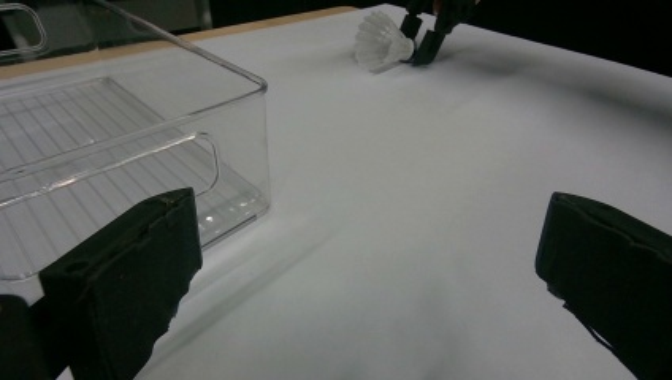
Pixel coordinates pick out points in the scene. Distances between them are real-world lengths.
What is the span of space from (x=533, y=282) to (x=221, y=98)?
19.8 centimetres

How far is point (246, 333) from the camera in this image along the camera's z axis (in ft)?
0.491

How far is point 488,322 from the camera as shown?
162 millimetres

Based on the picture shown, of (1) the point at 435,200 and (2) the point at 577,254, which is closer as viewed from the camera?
(2) the point at 577,254

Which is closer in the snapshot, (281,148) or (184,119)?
(184,119)

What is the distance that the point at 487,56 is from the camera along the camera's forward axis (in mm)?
470

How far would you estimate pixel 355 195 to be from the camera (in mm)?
226

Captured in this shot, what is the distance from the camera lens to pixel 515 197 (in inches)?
9.32

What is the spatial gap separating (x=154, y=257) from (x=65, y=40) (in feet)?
1.180

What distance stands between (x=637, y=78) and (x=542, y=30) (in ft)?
0.589

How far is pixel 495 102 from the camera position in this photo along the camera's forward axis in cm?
35.5

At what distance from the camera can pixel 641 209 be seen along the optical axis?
236 mm

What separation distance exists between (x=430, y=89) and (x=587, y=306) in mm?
325

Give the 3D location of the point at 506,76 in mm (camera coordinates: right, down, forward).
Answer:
(205, -137, 412)

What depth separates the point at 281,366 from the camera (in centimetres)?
14.0

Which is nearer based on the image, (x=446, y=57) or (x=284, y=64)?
(x=284, y=64)

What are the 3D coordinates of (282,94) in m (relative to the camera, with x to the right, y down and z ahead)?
(-0.052, -0.093, 0.332)

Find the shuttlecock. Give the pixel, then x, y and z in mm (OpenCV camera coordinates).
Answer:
(382, 43), at (54, -170, 397)
